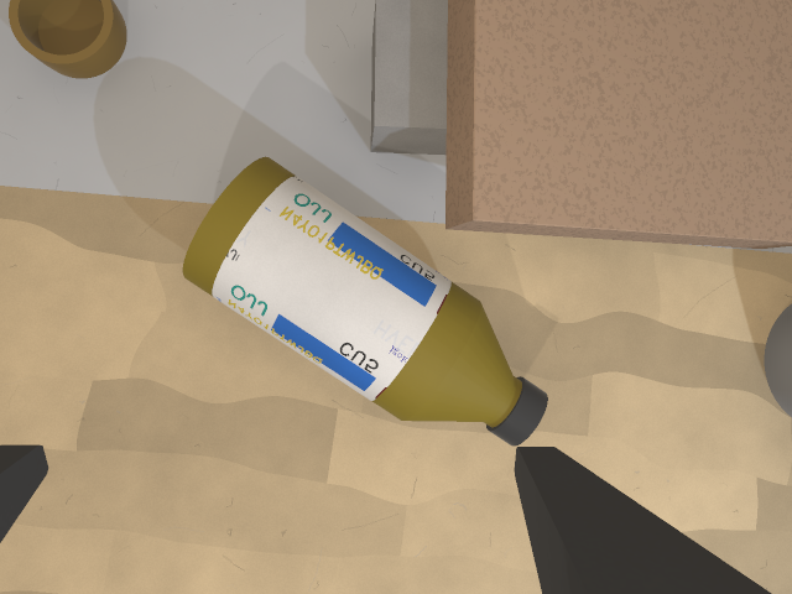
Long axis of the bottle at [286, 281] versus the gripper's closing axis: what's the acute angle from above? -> Roughly 34 deg.
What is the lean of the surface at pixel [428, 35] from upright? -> Roughly 90 deg.
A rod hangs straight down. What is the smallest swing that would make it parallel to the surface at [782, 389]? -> Roughly 6 deg.
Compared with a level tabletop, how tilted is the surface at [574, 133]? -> Roughly 14 deg.
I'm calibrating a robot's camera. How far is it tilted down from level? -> Roughly 85 deg.
